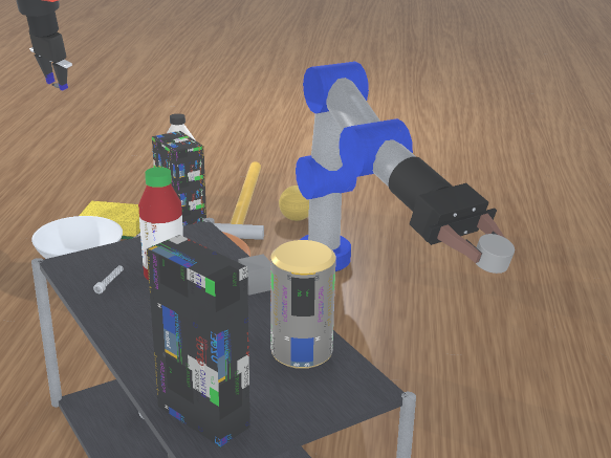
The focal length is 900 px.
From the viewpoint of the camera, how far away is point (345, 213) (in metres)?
1.793

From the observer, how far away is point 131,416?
1202 mm

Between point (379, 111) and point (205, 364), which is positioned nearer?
point (205, 364)

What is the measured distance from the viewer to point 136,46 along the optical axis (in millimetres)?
2855

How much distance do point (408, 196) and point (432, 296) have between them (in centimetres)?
34.6

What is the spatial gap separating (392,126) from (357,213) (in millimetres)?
526

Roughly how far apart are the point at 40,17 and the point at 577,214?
3.625 feet

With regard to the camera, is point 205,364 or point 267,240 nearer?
point 205,364

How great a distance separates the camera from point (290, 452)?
3.747 feet

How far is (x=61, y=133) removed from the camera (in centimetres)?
216.1

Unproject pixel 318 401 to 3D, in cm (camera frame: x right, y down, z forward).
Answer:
(1.3, 17.2, 89.0)

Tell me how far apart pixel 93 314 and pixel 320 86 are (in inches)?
22.18

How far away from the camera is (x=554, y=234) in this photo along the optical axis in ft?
5.659

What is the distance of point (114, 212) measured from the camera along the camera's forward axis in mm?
1691

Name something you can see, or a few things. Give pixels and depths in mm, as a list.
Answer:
- box (183,172): 1644 mm
- hammer (243,209): 1749 mm
- cylinder (495,253): 1119 mm
- block (258,274): 1064 mm

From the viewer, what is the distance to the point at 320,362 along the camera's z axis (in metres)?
0.938

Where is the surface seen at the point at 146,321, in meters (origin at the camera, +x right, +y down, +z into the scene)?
(-0.180, 0.104, 1.017)
